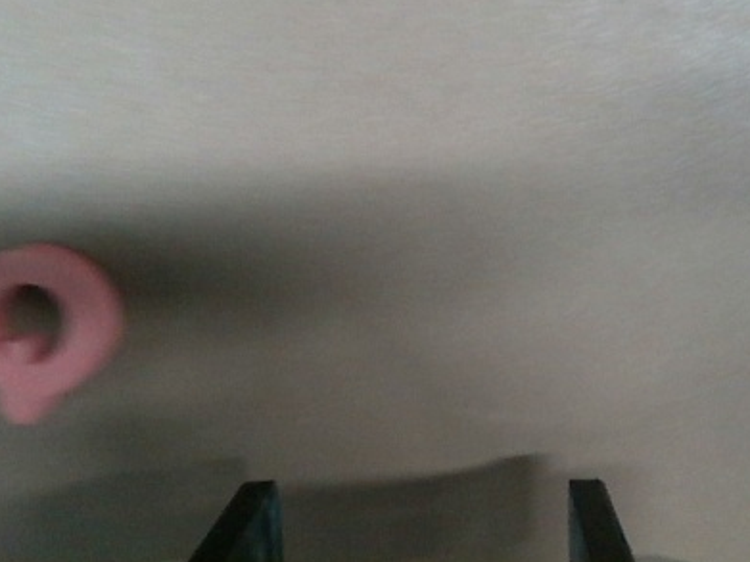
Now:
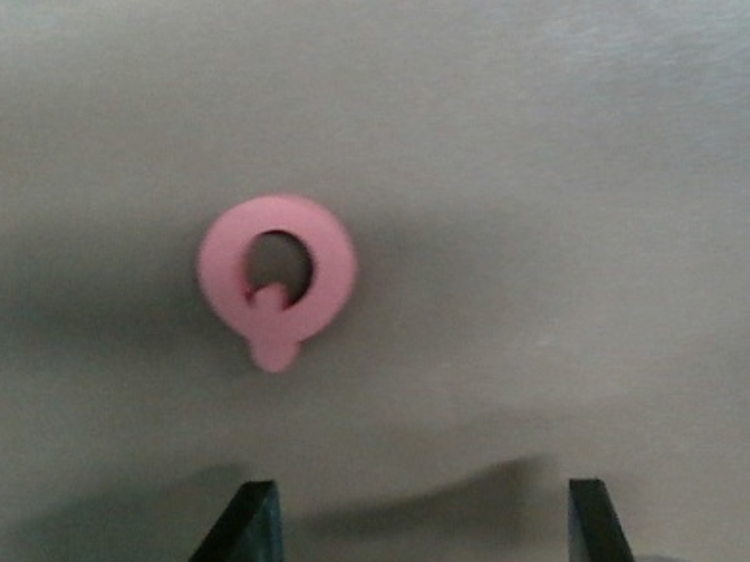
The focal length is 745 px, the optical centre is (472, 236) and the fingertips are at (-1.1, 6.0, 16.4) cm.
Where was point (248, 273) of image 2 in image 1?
out of view
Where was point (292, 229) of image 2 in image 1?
[46, 284]
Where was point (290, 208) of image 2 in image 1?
[47, 262]
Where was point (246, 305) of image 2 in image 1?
out of view
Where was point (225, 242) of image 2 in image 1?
out of view
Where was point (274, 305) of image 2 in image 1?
[24, 357]
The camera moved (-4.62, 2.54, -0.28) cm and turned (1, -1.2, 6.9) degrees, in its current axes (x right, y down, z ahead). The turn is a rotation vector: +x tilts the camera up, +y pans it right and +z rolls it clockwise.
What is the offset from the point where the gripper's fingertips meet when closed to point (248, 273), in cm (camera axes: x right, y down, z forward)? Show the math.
In image 1: out of view, so can't triangulate
Depth by eye ≈ 16.9 cm
Right of the camera = (x - centre x) × depth / focal length = (248 - 472) × 16.9 / 745 = -5.1 cm
Down from the camera = (y - centre y) × depth / focal length = (273 - 236) × 16.9 / 745 = 0.8 cm
From the fingertips = (right, down, depth) - fingertips = (-5.1, 0.8, 16.9) - (-1.1, 6.0, 16.4) = (-4.0, -5.2, 0.5) cm
Between the fingers? no
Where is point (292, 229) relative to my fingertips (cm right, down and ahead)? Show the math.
In image 1: (46, 284)
Lens distortion: small
With the camera's turn undone = (46, 284) rotated by (-1, 1.2, -6.9) degrees = (75, 346)
Parallax in x = 75 - 292 = -217 px
Pixels from centre = 75 - 472 = -397 px
Depth = (focal length × move right - pixels from centre × move ahead) / parallax = (745 × (-4.62) - (-397) × (-0.28)) / (-217) = (-3441.9 - 111.16) / (-217) = -3553.06 / (-217) = 16.4 cm
Right of the camera = (x - centre x) × depth / focal length = (292 - 472) × 16.4 / 745 = -4.0 cm
Down from the camera = (y - centre y) × depth / focal length = (229 - 236) × 16.4 / 745 = -0.2 cm
From the fingertips = (right, down, depth) - fingertips = (-4.0, -0.2, 16.4) - (-1.1, 6.0, 16.4) = (-2.9, -6.2, 0.0) cm
Between the fingers? no
